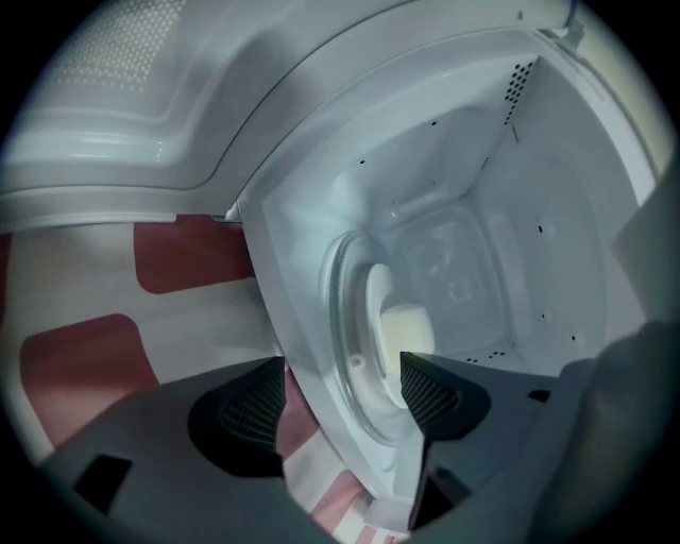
**Question:** I want the one farther from the camera, the spot at pixel (417, 350) or the spot at pixel (316, 423).
**Answer:** The spot at pixel (417, 350).

**Question:** the spot at pixel (432, 234) vs the spot at pixel (318, 335), which is further away
**Answer:** The spot at pixel (432, 234).

**Question:** What distance separates the spot at pixel (286, 159) from the camera?
**Answer:** Roughly 0.070 m.

**Question:** how far away is the spot at pixel (424, 326) from the camera in this shot
**Answer:** Roughly 0.143 m.

**Question:** i need the depth for the spot at pixel (206, 293)
**Answer:** Roughly 0.085 m.

**Question:** How far is the spot at pixel (316, 423) located from the spot at pixel (432, 234)?
**Answer:** Roughly 0.312 m.

**Question:** How far is the spot at pixel (424, 326) away from the spot at pixel (417, 350)?
**Answer:** Roughly 0.024 m.

